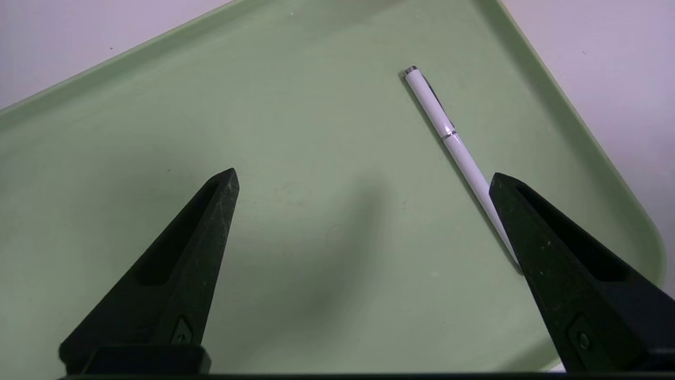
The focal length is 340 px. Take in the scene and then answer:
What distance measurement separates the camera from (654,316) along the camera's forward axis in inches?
2.57

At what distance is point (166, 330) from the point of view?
0.067 metres

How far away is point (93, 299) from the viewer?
0.187 m

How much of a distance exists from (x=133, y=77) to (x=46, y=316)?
0.145 m

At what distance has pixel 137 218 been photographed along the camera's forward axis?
194mm

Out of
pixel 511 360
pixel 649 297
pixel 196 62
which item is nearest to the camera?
pixel 649 297

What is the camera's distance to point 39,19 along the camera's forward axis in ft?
0.712

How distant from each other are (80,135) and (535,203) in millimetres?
238

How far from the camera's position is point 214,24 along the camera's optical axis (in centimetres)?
21.1

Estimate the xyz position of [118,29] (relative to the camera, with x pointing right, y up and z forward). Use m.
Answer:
(-0.139, 0.104, 0.214)

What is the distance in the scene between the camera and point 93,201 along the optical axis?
0.196 metres

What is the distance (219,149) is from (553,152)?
0.200 m

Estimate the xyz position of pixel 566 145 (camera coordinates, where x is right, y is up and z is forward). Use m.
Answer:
(0.139, 0.028, 0.204)

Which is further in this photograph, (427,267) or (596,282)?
(427,267)

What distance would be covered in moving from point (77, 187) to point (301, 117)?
0.138 metres

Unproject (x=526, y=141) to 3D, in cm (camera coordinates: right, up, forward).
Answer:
(11.4, 3.0, 20.4)

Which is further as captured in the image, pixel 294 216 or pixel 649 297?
pixel 294 216

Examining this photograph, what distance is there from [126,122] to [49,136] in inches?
1.82

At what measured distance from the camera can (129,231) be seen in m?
0.193

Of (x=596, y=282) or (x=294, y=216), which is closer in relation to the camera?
(x=596, y=282)

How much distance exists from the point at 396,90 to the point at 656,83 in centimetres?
16.5

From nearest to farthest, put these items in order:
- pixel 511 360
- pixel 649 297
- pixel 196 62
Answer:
pixel 649 297
pixel 511 360
pixel 196 62

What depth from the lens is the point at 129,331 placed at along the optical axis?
6.3cm
